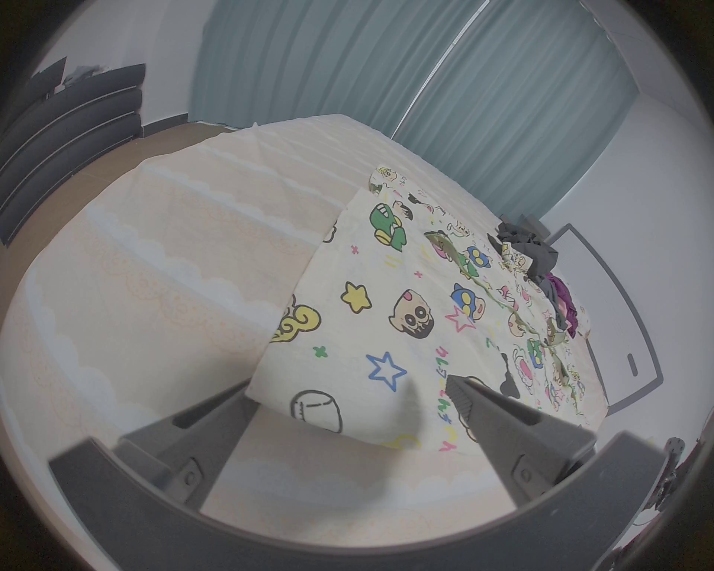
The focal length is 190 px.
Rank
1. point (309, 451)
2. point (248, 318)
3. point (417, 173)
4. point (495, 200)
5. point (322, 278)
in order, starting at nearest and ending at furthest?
point (309, 451) < point (248, 318) < point (322, 278) < point (417, 173) < point (495, 200)

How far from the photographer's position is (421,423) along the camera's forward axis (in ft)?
0.313

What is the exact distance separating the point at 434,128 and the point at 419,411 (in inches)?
63.49

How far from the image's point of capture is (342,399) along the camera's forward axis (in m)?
0.087

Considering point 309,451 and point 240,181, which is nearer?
point 309,451

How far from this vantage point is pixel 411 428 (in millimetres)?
91

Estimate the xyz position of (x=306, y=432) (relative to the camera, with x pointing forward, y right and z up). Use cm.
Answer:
(7.1, -2.2, -6.6)

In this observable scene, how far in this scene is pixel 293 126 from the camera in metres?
0.361

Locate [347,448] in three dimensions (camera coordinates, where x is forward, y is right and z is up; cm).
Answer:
(7.4, -0.4, -7.7)

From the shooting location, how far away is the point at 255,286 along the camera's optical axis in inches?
4.16

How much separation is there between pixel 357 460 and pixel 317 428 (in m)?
0.026

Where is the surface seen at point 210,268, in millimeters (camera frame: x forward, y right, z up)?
(98, -86, 10)

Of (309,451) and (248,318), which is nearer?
(309,451)

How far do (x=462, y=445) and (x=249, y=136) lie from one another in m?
0.439

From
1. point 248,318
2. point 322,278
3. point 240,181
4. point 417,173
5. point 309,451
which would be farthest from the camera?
point 417,173

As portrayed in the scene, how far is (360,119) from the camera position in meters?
1.081

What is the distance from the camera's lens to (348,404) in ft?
0.284

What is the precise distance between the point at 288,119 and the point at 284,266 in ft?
5.414

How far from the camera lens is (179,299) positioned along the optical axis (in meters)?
0.079

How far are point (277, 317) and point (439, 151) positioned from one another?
5.330 feet

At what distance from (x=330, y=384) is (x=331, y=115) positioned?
3.529ft

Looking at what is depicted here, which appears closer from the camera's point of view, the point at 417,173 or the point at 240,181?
the point at 240,181

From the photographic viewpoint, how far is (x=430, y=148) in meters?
1.179
